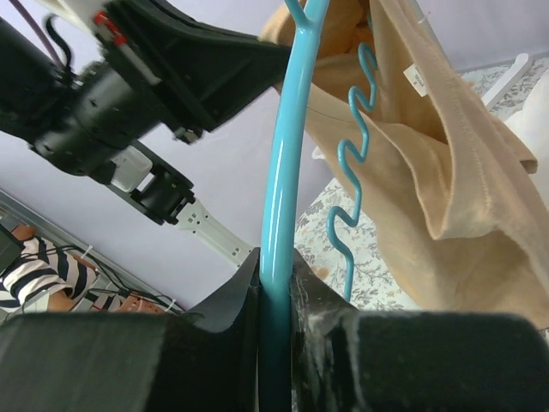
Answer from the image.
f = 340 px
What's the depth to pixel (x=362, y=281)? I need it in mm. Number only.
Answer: 660
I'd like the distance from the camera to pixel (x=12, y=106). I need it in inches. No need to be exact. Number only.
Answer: 9
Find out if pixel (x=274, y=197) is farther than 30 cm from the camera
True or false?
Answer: false
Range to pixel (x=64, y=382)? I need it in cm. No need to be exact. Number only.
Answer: 3
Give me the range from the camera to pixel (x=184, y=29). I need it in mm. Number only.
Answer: 217
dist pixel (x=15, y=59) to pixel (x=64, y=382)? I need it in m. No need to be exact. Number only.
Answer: 0.27
